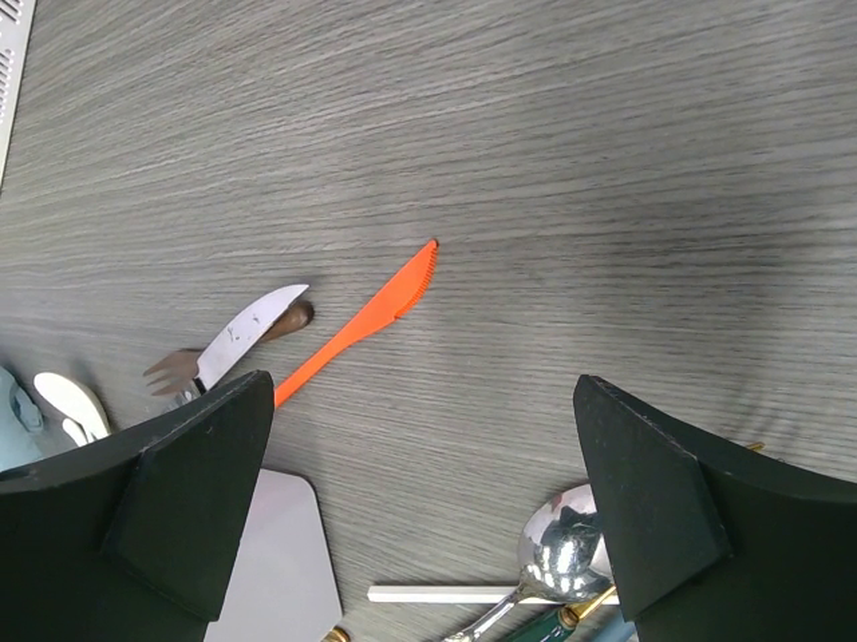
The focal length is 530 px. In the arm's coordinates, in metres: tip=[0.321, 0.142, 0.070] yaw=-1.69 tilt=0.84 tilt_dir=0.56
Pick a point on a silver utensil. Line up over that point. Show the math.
Silver utensil: pixel (564, 562)
Spot straight below the gripper: (507, 339)
Error right in the image: about 0.030 m
Error up in the image: about -0.083 m
Image right, in the arm's axes = (cos(yaw), sin(yaw)) = (cos(-1.69), sin(-1.69)) = (-0.119, -0.993)
Image up, in the arm's axes = (-sin(yaw), cos(yaw)) = (0.993, -0.119)
Move = error right * image right + error up * image up = 0.030 * (-0.119, -0.993) + (-0.083) * (0.993, -0.119) = (-0.086, -0.020) m
Goal = tip + move = (0.321, 0.142) + (-0.086, -0.020) = (0.235, 0.122) m
Distance to move = sqrt((-0.086)^2 + (-0.020)^2) = 0.088 m
Lined up already (within 0.02 m)? 0.088 >= 0.02, so no
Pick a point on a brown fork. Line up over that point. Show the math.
Brown fork: pixel (177, 368)
Spot straight below the gripper: (507, 339)
Error right in the image: about -0.216 m
Error up in the image: about -0.056 m
Image right, in the arm's axes = (cos(yaw), sin(yaw)) = (cos(-1.69), sin(-1.69)) = (-0.119, -0.993)
Image up, in the arm's axes = (-sin(yaw), cos(yaw)) = (0.993, -0.119)
Move = error right * image right + error up * image up = -0.216 * (-0.119, -0.993) + (-0.056) * (0.993, -0.119) = (-0.030, 0.221) m
Goal = tip + move = (0.321, 0.142) + (-0.030, 0.221) = (0.291, 0.363) m
Distance to move = sqrt((-0.030)^2 + 0.221^2) = 0.223 m
Lined up already (within 0.02 m)? 0.223 >= 0.02, so no
